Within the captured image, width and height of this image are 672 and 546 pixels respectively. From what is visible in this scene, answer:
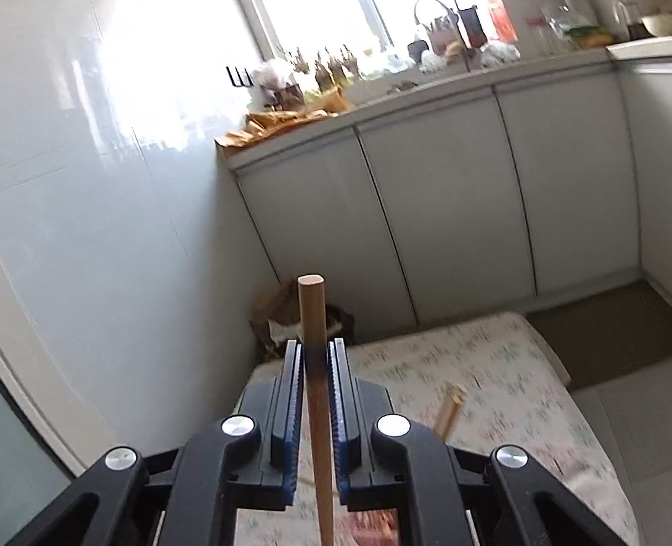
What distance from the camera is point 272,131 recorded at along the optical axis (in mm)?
1017

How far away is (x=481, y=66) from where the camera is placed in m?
1.133

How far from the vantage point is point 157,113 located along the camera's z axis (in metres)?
0.800

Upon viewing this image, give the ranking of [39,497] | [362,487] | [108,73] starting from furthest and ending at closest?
[108,73]
[39,497]
[362,487]

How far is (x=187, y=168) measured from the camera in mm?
889

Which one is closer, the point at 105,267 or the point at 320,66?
the point at 105,267

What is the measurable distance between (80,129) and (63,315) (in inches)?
13.99

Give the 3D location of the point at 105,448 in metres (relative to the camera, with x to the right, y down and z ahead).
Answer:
(-0.299, 0.235, 0.394)

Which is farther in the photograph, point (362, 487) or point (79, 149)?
point (79, 149)

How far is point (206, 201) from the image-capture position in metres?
0.943

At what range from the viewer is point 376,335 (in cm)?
124.0

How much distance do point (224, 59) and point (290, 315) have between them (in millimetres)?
945

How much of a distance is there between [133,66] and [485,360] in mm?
992

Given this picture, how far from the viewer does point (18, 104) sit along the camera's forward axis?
422mm

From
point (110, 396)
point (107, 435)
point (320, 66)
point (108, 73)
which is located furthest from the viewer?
point (320, 66)

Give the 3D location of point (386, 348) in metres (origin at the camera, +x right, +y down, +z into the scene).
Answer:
(0.100, 0.149, 0.738)

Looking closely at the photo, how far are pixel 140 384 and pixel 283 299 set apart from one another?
0.512m

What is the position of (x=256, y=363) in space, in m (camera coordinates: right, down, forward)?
(-0.213, 0.247, 1.001)

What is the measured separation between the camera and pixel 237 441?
0.239ft

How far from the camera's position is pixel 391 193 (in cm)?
103.0

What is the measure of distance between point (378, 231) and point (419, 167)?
0.220 meters

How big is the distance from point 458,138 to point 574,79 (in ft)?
1.288

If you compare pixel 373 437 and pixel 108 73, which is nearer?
pixel 373 437
